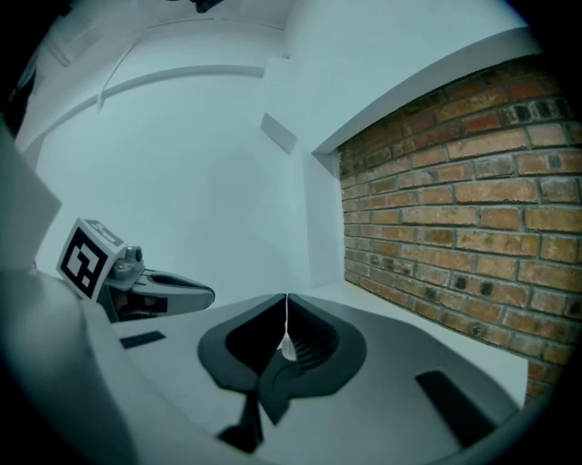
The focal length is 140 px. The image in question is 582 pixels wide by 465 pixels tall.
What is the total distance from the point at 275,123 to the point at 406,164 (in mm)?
590

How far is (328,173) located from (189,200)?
695 millimetres

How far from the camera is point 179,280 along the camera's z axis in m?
0.160

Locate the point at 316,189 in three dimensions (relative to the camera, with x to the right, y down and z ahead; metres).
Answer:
(0.116, -0.191, 0.630)

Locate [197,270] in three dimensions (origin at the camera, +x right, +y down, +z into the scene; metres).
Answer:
(-0.459, 0.199, 0.585)

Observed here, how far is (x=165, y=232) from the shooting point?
0.526m

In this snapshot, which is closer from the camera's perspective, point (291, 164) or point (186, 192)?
point (186, 192)

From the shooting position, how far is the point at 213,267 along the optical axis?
2.009ft

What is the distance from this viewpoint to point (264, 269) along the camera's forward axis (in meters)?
0.699

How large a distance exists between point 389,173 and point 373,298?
48.7cm

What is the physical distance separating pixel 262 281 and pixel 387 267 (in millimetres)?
590

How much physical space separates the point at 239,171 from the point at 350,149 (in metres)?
0.552

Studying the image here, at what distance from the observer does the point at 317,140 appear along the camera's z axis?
1.784 feet

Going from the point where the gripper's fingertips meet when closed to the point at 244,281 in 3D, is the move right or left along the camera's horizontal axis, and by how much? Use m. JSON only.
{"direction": "left", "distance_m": 0.237}

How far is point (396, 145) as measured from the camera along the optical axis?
0.358 m

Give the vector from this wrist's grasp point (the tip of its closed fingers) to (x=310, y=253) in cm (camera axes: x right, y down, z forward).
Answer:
(9.6, 6.0, 52.5)

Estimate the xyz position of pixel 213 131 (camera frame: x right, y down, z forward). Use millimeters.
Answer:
(-415, -524, 580)

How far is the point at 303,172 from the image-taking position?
24.01 inches

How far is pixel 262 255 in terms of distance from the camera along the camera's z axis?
0.696 m

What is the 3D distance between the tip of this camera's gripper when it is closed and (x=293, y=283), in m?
0.697

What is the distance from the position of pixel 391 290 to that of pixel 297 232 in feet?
1.606

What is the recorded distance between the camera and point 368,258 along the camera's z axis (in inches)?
20.94

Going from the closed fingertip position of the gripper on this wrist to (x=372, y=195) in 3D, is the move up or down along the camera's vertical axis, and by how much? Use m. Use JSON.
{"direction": "up", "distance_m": 0.189}

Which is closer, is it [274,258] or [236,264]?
[236,264]
